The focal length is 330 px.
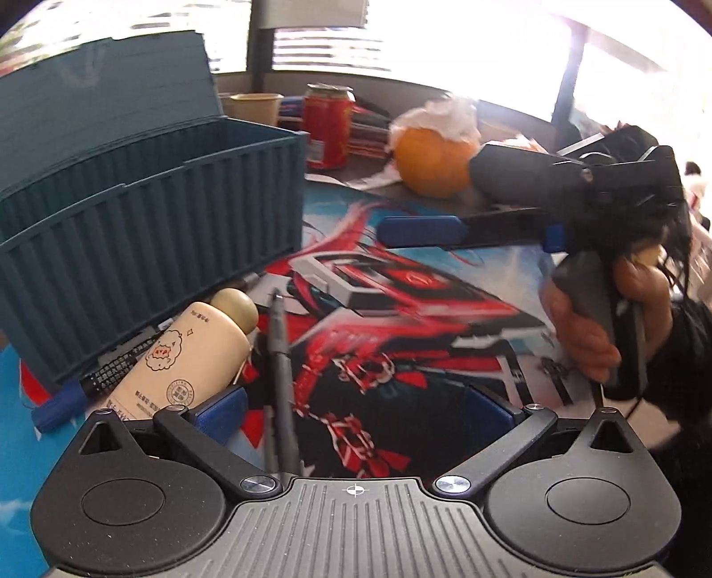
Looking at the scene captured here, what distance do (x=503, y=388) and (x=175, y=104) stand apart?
31.8 centimetres

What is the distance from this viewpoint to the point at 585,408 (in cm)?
16.9

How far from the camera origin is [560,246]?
0.496 feet

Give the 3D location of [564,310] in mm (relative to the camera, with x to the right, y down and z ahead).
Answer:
(117, 3, 163)

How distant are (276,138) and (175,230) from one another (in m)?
0.102

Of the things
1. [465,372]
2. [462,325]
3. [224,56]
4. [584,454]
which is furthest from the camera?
[224,56]

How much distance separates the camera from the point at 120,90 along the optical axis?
0.166 metres

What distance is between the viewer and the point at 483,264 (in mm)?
278

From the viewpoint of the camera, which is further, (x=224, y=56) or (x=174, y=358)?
(x=224, y=56)

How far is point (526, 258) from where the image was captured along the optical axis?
30.3 cm

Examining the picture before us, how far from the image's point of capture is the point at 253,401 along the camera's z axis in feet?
0.506

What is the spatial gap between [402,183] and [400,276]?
211 mm

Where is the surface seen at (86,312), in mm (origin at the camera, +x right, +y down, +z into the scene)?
(-143, 3, 132)

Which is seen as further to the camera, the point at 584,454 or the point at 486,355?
the point at 486,355

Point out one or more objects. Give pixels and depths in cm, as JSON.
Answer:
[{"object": "patterned mat", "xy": [400, 334], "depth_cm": 20.3}, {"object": "paper cup", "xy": [256, 107], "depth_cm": 39.2}, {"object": "orange", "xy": [434, 162], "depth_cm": 33.0}, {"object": "dark pen", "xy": [280, 378], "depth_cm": 16.0}, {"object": "cream bottle", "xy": [187, 356], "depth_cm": 13.1}, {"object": "red can", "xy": [327, 127], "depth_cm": 36.8}]

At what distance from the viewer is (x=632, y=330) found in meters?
0.145

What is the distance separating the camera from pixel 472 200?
401 mm

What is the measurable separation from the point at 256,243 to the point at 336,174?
229mm
